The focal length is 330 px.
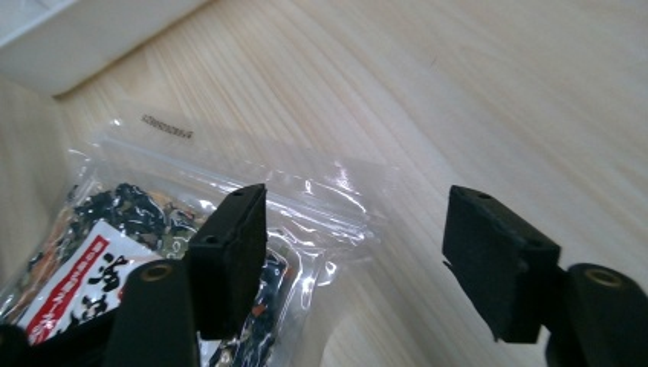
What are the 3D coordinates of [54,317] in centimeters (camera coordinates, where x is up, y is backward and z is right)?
(-6.6, -16.3, -13.3)

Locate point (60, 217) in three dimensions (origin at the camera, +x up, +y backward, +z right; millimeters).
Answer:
(-20, -193, -154)

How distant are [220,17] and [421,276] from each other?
0.220m

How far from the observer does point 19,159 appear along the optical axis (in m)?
0.230

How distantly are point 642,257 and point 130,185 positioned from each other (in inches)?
9.94

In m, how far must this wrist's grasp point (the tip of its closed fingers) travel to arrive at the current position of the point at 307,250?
0.063

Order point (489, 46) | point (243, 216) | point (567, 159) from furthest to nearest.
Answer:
point (489, 46) > point (567, 159) > point (243, 216)

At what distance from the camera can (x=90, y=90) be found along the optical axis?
240mm

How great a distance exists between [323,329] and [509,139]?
0.428 feet

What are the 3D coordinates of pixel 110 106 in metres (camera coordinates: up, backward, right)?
(0.054, -0.230, -0.148)

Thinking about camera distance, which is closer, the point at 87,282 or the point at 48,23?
the point at 87,282

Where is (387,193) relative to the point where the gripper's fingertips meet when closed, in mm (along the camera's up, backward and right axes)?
(1, -57, 24)

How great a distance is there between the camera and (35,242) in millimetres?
202

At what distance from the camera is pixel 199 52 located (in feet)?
0.759

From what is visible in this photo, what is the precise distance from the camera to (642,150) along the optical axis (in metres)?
0.153

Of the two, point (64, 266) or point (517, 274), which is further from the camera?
point (64, 266)

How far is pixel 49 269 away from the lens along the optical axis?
0.576 feet

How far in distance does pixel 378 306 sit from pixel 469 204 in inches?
3.27

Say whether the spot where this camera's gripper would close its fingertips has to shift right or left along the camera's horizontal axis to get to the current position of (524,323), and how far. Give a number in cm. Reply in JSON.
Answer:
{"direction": "right", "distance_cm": 3.5}

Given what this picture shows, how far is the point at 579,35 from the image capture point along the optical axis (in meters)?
0.179

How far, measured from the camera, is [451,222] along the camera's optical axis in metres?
0.098

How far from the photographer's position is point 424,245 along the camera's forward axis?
15.7 cm

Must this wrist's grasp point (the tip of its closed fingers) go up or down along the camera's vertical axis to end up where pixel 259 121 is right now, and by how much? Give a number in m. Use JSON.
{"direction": "up", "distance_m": 0.044}

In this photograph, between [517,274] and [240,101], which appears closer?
[517,274]

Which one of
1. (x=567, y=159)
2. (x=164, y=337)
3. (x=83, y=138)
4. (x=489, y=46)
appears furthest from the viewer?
(x=83, y=138)

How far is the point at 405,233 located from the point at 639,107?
0.129m

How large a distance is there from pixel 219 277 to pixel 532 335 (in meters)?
0.069
